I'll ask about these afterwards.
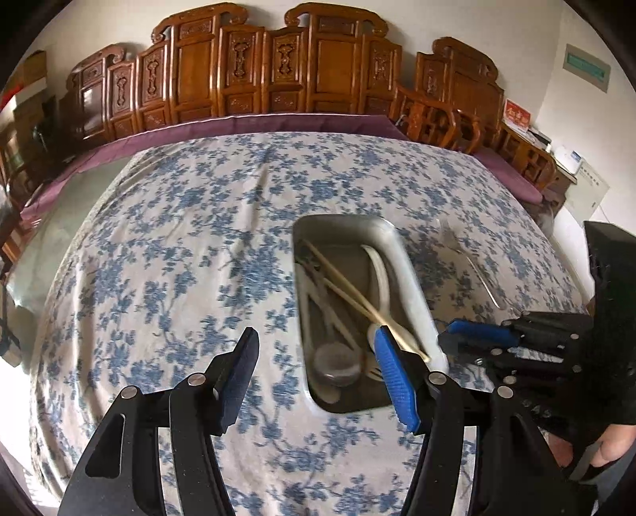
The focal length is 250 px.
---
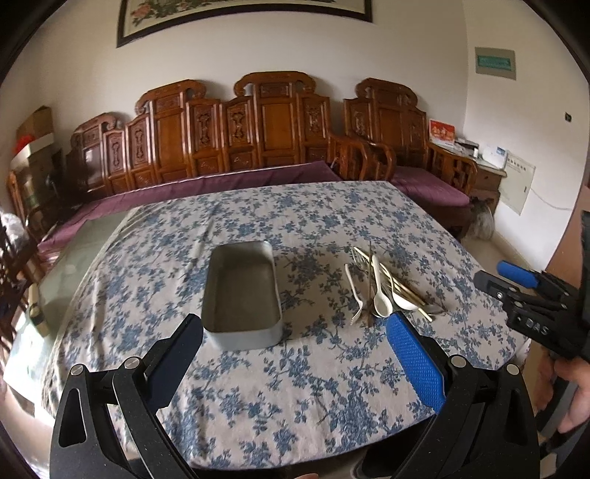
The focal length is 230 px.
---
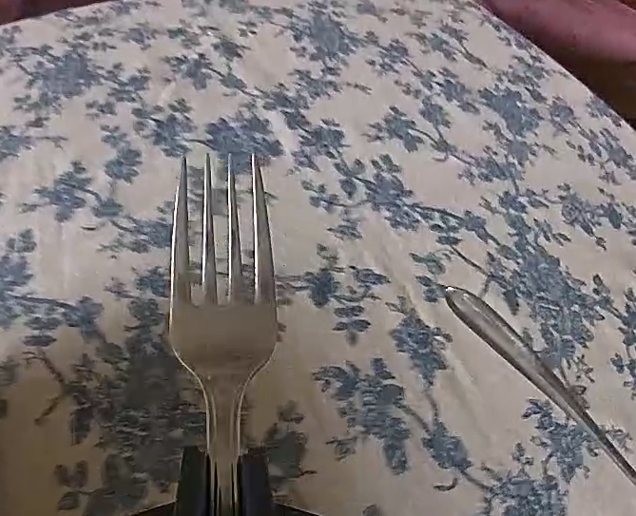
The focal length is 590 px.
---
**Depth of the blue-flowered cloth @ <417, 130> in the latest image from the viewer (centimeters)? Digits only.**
41.1

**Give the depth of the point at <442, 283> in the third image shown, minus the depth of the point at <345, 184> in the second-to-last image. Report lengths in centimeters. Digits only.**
-51.2

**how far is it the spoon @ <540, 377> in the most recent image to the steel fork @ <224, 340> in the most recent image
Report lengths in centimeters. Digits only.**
19.6

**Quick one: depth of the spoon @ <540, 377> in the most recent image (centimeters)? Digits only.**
27.8

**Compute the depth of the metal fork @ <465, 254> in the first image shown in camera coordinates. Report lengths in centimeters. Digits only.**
33.9

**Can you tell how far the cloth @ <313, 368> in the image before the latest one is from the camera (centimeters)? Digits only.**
29.5

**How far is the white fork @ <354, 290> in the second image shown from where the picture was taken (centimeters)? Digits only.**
40.2

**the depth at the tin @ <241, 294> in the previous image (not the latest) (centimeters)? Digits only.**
40.5

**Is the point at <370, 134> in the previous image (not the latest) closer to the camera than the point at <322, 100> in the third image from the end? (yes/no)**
no

